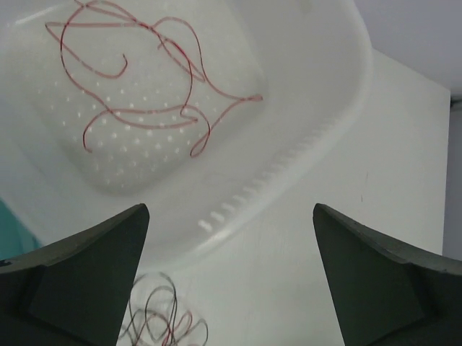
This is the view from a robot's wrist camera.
1. Give me the side offset to the teal bin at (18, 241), measured from the fingertips. I need it in cm. No need to be exact. Spell it out.
Twenty-one centimetres to the left.
2. Give me the side offset to the white plastic basket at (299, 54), measured from the fingertips. I need it in cm. No need to be exact. Spell it out.
Eight centimetres to the right.
3. I'd like the distance from the camera to the white plastic basket. I need it in cm. No need to be exact. Spell it out.
Thirty-five centimetres.
4. What's the distance from my viewpoint to the teal bin? I need it in cm. No need to be exact. Spell it out.
Twenty-seven centimetres.
